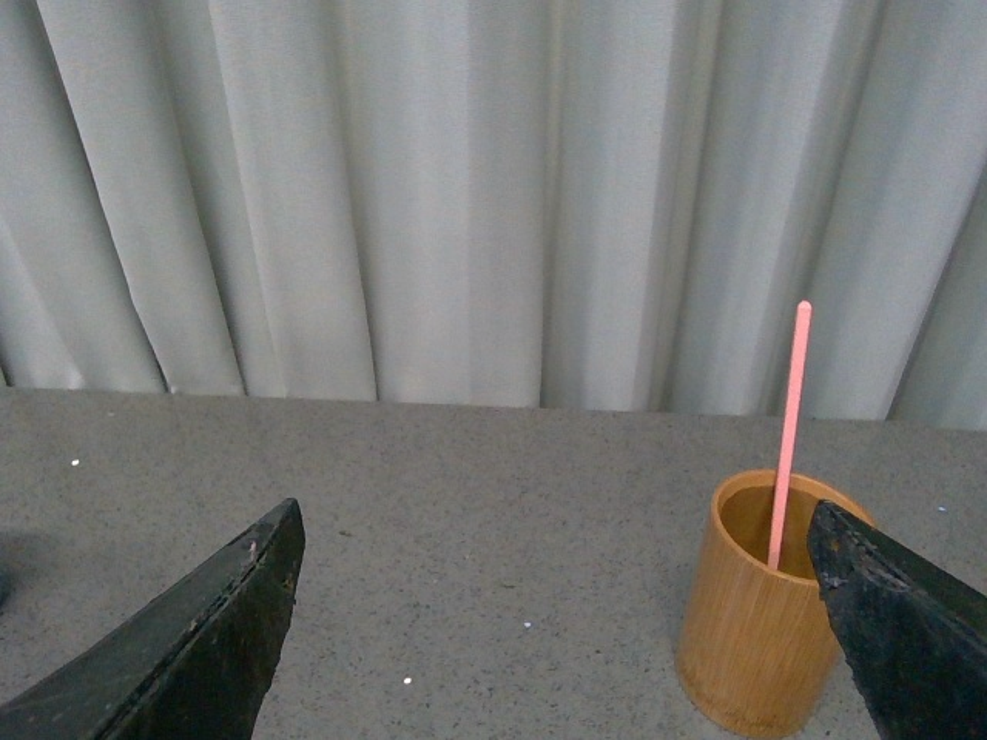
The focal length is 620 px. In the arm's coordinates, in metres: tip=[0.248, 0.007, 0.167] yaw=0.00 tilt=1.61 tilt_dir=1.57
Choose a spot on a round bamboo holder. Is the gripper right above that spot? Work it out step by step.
Round bamboo holder: pixel (756, 655)
Going straight down, the gripper lands: below the picture
Error right in the picture: about 0.120 m
Error up in the picture: about 0.132 m
Picture right, in the arm's axes = (cos(yaw), sin(yaw)) = (cos(0.00), sin(0.00)) = (1.000, 0.000)
Picture up, in the arm's axes = (-sin(yaw), cos(yaw)) = (0.000, 1.000)
Move = error right * picture right + error up * picture up = 0.120 * (1.000, 0.000) + 0.132 * (0.000, 1.000) = (0.120, 0.132) m
Goal = tip + move = (0.248, 0.007) + (0.120, 0.132) = (0.368, 0.139) m
Distance to move = sqrt(0.120^2 + 0.132^2) = 0.178 m
Lined up (within 0.02 m)? 0.178 >= 0.02, so no
